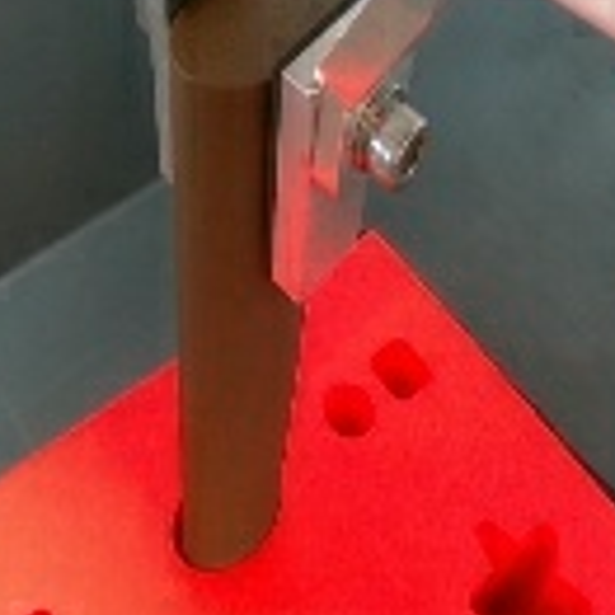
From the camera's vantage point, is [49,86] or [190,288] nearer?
[190,288]

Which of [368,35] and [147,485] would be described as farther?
[147,485]

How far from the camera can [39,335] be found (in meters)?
0.312

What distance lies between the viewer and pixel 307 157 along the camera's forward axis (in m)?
0.119

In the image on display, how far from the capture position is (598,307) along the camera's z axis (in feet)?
1.038

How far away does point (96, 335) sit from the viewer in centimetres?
31.7

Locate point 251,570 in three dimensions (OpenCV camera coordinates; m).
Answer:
(-0.017, 0.060, 0.219)

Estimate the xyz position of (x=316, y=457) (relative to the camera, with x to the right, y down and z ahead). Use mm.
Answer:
(3, 37, 244)

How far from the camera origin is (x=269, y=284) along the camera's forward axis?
0.144 metres

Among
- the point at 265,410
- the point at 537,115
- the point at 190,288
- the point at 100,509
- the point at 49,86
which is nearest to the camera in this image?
the point at 190,288

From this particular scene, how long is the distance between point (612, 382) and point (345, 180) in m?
0.227

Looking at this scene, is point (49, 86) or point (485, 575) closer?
point (485, 575)

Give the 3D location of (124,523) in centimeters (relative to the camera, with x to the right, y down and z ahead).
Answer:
(-5.7, 5.0, 22.0)

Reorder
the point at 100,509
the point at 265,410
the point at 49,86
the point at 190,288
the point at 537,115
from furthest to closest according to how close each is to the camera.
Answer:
the point at 537,115 > the point at 49,86 > the point at 100,509 > the point at 265,410 > the point at 190,288

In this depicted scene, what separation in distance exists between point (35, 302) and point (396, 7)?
0.251 metres

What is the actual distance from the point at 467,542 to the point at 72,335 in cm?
17.9

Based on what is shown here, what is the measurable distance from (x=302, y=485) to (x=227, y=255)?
4.47 inches

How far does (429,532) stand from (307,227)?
13.1 centimetres

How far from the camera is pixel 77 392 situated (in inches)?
11.83

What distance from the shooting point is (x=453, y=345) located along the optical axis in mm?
277

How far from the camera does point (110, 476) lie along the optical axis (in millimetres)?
228

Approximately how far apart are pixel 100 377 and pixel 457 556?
15.7 centimetres

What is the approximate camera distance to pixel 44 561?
0.210 metres
